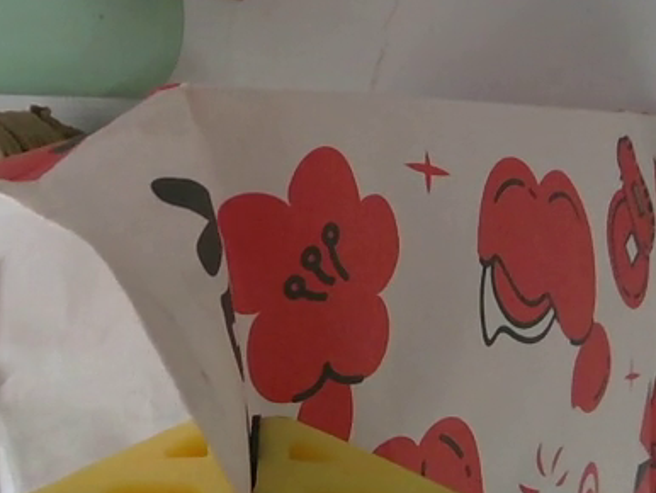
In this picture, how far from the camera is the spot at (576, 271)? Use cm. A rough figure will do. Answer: Approximately 19 centimetres.
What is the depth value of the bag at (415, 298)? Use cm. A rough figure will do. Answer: Approximately 14 centimetres.
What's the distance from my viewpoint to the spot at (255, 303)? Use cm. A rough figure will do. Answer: Approximately 11 centimetres.
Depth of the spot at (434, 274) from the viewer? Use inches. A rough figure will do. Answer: Approximately 6 inches.
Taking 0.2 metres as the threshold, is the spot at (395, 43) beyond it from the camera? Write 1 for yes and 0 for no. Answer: 1
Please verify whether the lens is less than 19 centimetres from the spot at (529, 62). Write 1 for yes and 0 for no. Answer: 0
